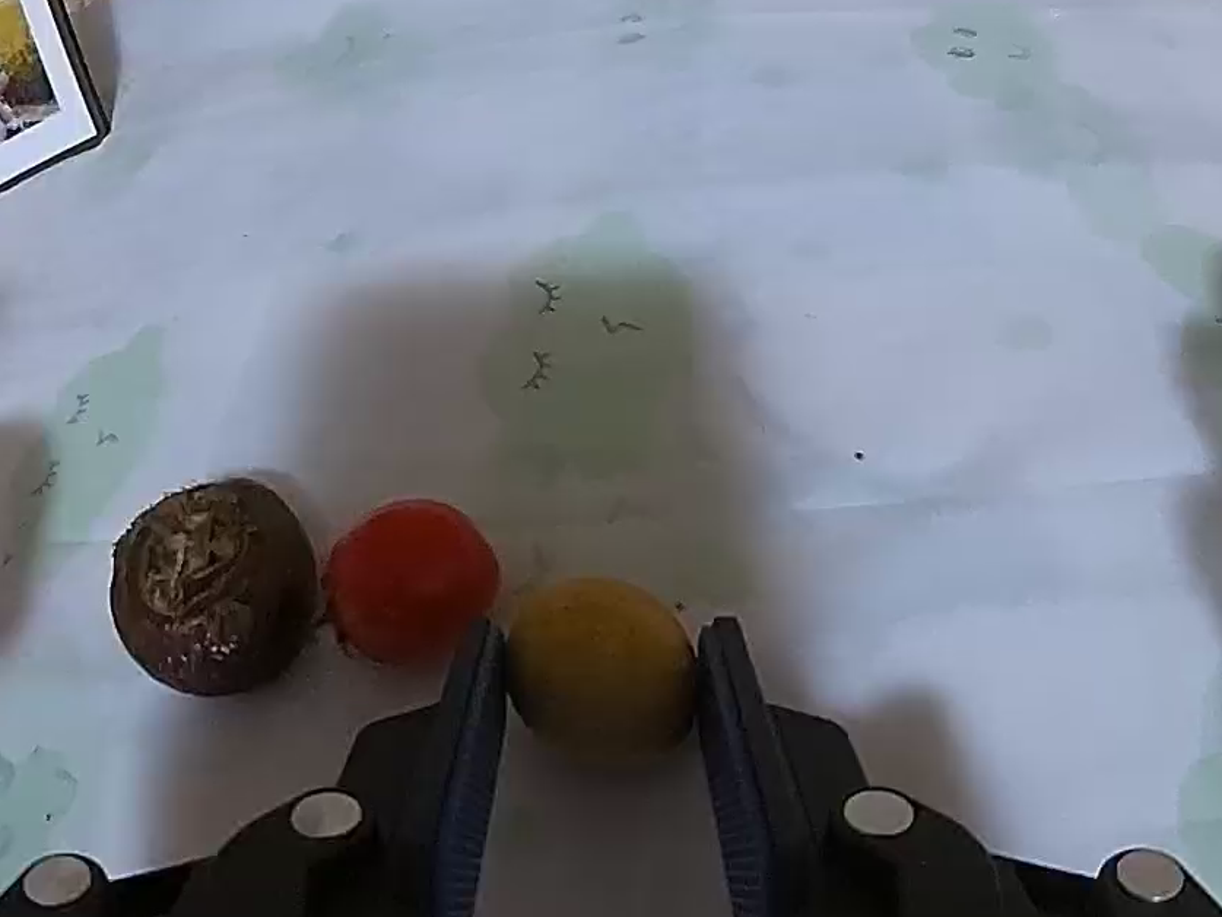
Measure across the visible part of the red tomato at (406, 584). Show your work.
Actual size ≈ 2.7 cm
Endpoints: (345, 646), (469, 522)
Size in the image = sqrt((469 - 345)^2 + (646 - 522)^2) = 175 px
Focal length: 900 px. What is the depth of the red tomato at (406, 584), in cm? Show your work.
Depth = focal length * actual size / size in the image = 900 * 2.7 / 175 = 13.9 cm
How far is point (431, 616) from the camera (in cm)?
12.7
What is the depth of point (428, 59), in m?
0.280
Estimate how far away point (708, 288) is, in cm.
18.4
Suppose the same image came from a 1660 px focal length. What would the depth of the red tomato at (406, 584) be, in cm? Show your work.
Depth = focal length * actual size / size in the image = 1660 * 2.7 / 175 = 25.6 cm
